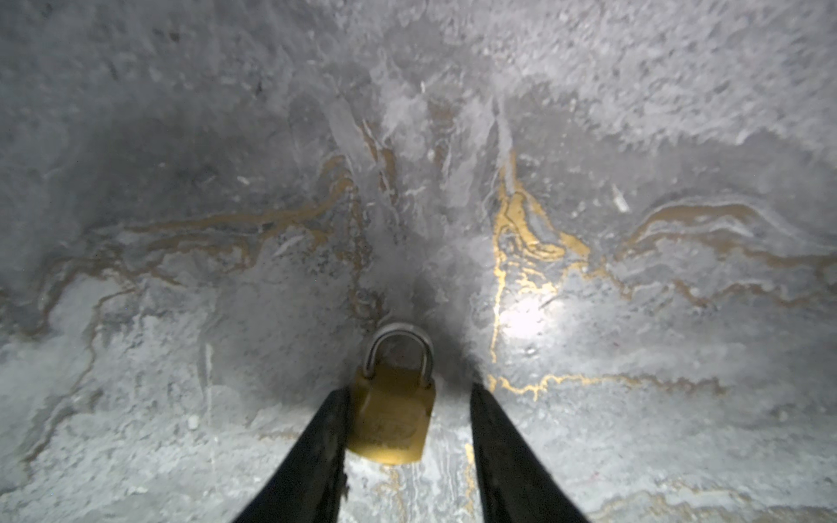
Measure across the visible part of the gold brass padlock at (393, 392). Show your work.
Actual span ~ 2.4 cm
Edges: (354, 384), (434, 402)
Span in pixels = sqrt((434 - 354)**2 + (402 - 384)**2) = 82 px
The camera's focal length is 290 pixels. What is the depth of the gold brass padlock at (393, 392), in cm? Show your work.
Depth = focal length * actual span / span in pixels = 290 * 2.4 / 82 = 8.5 cm
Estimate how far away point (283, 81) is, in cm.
7.3
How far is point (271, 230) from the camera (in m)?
0.083
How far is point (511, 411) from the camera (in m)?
0.096
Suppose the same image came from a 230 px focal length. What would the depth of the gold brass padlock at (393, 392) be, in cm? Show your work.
Depth = focal length * actual span / span in pixels = 230 * 2.4 / 82 = 6.7 cm
